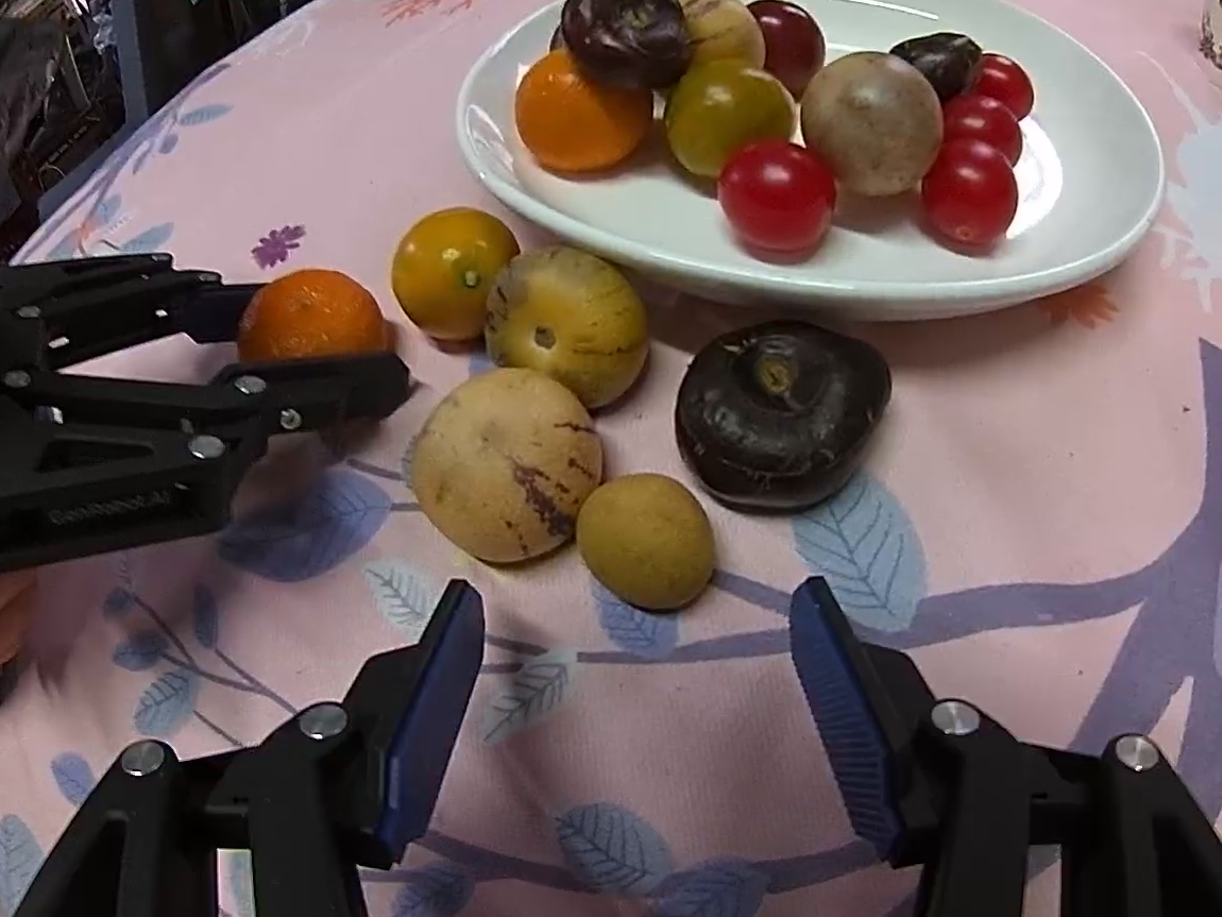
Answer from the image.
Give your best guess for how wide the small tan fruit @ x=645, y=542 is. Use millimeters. 30
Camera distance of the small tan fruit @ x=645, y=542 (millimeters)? 122
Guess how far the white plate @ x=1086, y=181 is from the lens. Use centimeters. 17.7
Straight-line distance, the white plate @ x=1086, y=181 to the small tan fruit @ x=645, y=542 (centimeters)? 19.6
